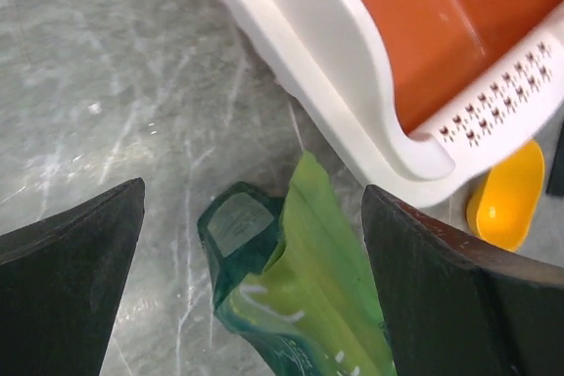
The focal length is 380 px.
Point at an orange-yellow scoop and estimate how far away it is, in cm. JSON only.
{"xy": [501, 207], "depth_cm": 41.5}
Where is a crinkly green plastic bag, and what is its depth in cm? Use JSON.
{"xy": [293, 284], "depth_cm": 17.4}
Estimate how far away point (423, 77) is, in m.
0.421
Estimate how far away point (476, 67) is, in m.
0.436
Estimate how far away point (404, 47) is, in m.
0.416
